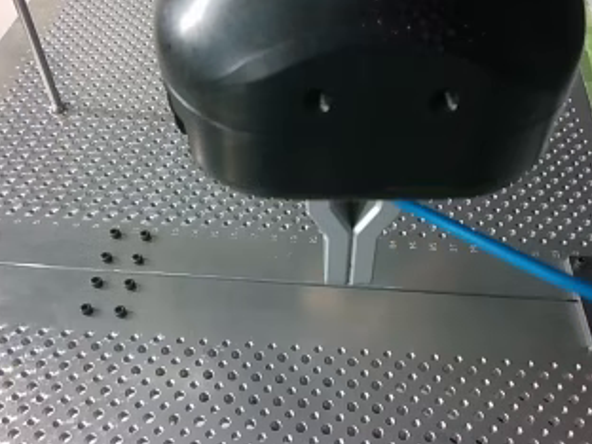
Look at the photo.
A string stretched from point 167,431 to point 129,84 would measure 47.0 centimetres.
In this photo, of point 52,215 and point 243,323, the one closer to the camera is point 243,323.
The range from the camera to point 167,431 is 44.4 centimetres.
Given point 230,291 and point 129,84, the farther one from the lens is point 129,84.
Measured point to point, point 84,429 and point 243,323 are 15.1 centimetres apart.
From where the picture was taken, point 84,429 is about 44.6 centimetres away.
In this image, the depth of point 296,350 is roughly 49.5 centimetres.
